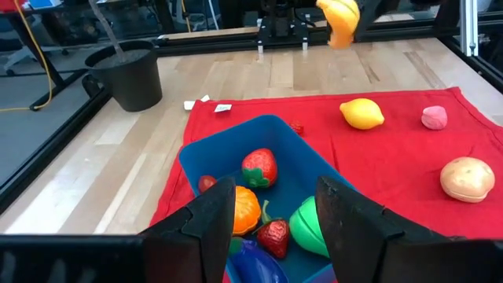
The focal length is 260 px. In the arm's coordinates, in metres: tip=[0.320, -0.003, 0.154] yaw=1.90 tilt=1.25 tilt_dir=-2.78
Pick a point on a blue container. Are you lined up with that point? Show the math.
Blue container: pixel (212, 156)
Spot straight below the gripper: below the image
Gap right in the image ≈ -0.072 m
Gap up in the image ≈ 0.159 m
Image right, in the arm's axes = (cos(yaw), sin(yaw)) = (cos(1.90), sin(1.90)) = (-0.323, 0.946)
Image up, in the arm's axes = (-sin(yaw), cos(yaw)) = (-0.946, -0.323)
Move = gap right × image right + gap up × image up = -0.072 × (-0.323, 0.946) + 0.159 × (-0.946, -0.323) = (-0.127, -0.119) m
Goal = tip + move = (0.320, -0.003) + (-0.127, -0.119) = (0.193, -0.122) m
Length of the move = √((-0.127)² + (-0.119)²) = 0.174 m
Lined up (within 0.02 m)? 0.174 ≥ 0.02, so no
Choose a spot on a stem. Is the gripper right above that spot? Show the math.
Stem: pixel (100, 16)
Spot straight below the gripper: below the image
Gap right in the image ≈ -0.255 m
Gap up in the image ≈ 0.369 m
Image right, in the arm's axes = (cos(yaw), sin(yaw)) = (cos(1.90), sin(1.90)) = (-0.323, 0.946)
Image up, in the arm's axes = (-sin(yaw), cos(yaw)) = (-0.946, -0.323)
Move = gap right × image right + gap up × image up = -0.255 × (-0.323, 0.946) + 0.369 × (-0.946, -0.323) = (-0.267, -0.360) m
Goal = tip + move = (0.320, -0.003) + (-0.267, -0.360) = (0.053, -0.363) m
Length of the move = √((-0.267)² + (-0.360)²) = 0.448 m
Lined up (within 0.02 m)? 0.448 ≥ 0.02, so no
